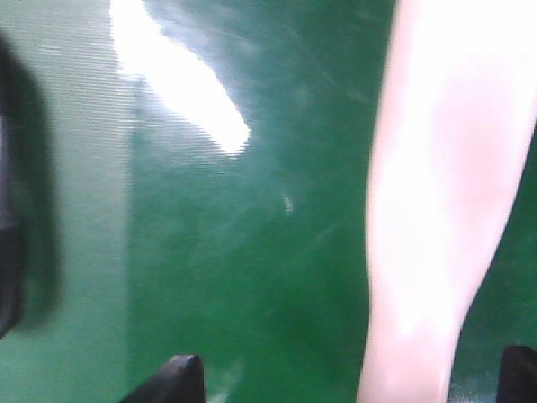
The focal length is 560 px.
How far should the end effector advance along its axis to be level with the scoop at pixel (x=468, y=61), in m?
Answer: In the gripper's forward direction, the gap from the tips to the scoop at pixel (x=468, y=61) measures 0.041 metres.
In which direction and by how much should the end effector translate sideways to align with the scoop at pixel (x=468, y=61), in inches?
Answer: To line the gripper up with the scoop at pixel (x=468, y=61), it needs to move 1.1 inches to the right.
